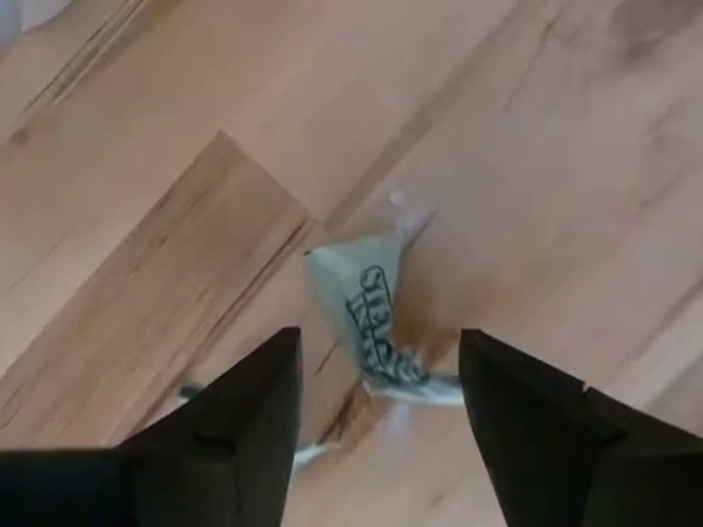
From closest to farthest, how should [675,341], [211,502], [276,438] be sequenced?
[211,502]
[276,438]
[675,341]

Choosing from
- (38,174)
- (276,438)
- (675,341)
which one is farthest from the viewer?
(38,174)

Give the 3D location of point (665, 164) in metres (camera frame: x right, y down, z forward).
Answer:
(0.081, -0.026, 0.123)

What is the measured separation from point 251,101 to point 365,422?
0.314 feet

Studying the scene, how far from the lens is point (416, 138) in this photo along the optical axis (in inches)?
5.14

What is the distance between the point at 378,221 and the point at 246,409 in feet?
0.24

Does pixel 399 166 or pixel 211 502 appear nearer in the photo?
pixel 211 502

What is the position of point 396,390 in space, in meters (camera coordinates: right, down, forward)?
(0.012, 0.033, 0.125)

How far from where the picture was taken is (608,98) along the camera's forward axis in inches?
4.94

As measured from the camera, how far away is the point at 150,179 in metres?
0.14

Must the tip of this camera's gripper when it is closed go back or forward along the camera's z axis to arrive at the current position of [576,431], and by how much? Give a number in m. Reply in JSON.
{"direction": "back", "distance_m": 0.046}

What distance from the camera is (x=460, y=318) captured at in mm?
127

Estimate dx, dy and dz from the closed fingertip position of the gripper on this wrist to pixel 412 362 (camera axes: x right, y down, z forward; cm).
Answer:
(0.7, 0.7, 1.8)

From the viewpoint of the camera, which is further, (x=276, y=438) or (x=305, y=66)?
(x=305, y=66)

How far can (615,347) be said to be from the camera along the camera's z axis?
12.3 centimetres

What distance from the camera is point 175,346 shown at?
13.5 centimetres

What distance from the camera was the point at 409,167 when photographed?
13.0 centimetres

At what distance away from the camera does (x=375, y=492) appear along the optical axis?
0.13 metres

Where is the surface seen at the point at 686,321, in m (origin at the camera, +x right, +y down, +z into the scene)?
(0.085, 0.015, 0.121)

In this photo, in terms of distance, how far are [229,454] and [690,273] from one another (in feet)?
0.40

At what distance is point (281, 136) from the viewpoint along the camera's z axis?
135 mm

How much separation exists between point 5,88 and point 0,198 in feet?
0.11

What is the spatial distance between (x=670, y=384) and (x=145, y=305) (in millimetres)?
143

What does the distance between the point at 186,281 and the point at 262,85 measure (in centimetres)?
6.1

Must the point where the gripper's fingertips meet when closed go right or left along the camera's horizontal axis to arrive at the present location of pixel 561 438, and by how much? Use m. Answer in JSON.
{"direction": "right", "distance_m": 0.021}

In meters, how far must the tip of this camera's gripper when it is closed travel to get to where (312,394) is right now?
0.03

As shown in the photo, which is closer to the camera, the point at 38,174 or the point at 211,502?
the point at 211,502
